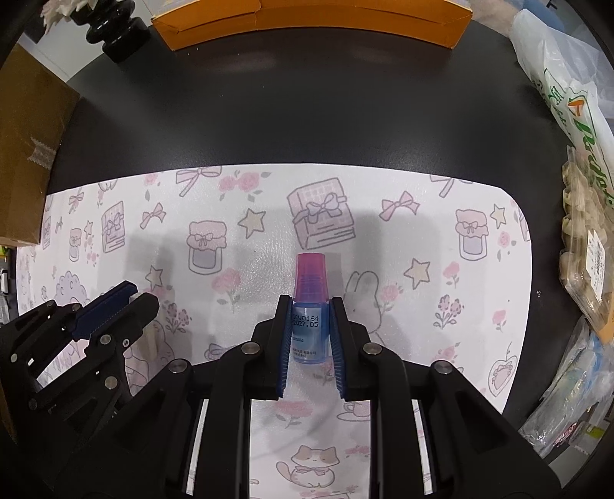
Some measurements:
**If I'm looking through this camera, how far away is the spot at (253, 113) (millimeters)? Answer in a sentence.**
The distance from the camera to the spot at (253, 113) is 162 mm.

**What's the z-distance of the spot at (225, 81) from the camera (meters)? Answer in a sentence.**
The spot at (225, 81) appears at a camera distance of 0.169 m.

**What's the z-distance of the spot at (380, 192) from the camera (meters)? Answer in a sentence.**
The camera sees the spot at (380, 192) at a depth of 0.148 m.

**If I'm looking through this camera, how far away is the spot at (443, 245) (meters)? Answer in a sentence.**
The camera sees the spot at (443, 245) at a depth of 0.141 m.

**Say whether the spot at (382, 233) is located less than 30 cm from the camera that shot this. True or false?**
True

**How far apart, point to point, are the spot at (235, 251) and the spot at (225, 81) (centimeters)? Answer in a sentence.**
Measured in 3D, the distance from the spot at (235, 251) to the spot at (225, 81) is 15.5 cm.

